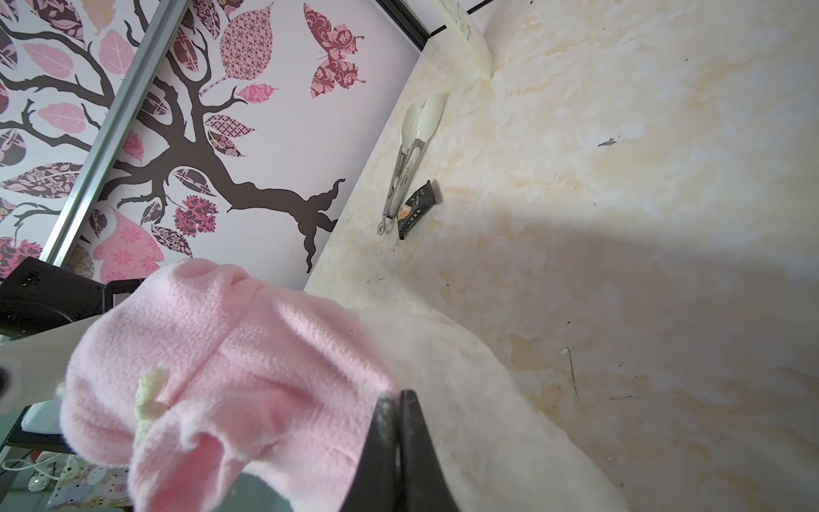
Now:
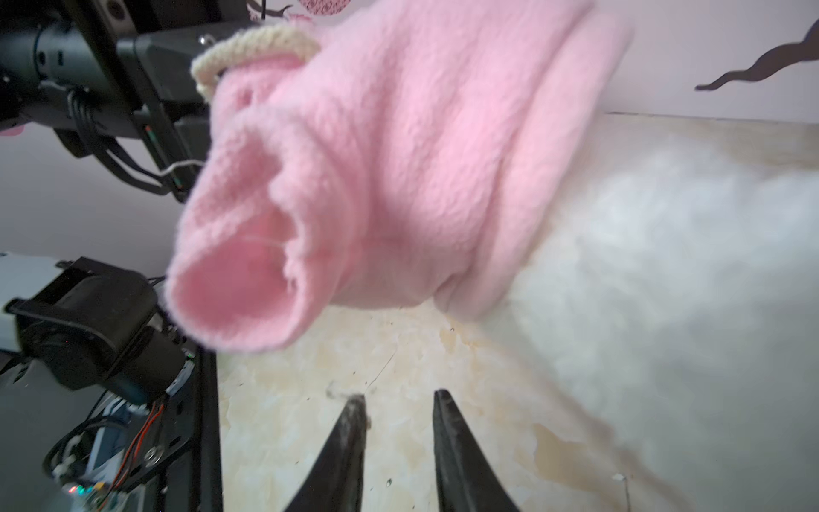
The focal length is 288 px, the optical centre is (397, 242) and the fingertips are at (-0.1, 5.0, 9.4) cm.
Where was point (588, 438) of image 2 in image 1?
[543, 331]
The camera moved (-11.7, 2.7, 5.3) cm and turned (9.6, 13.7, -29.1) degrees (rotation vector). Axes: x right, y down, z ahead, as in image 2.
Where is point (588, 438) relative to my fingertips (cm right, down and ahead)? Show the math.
Match in image 1: (543, 331)
Lens distortion: small
Without the rotation = (543, 331) rotated by (-9.6, -13.7, 29.1) degrees = (403, 423)
Shift in x = 403 - 588 = -185 px
Pixels from centre = 403 - 397 = 6 px
Depth = (focal length · move right - pixels from centre · move ahead) / shift = (288 · (-11.7) - 6 · 5.3) / (-185) = (-3369.6 - 31.8) / (-185) = -3401.4 / (-185) = 18.4 cm
Right of the camera ≈ 12.2 cm
Down from the camera ≈ 11.8 cm
From the fingertips = (right, down, depth) - fingertips = (12.2, 11.8, 18.4) - (-0.1, 5.0, 9.4) = (12.3, 6.8, 9.0) cm
Between the fingers? no
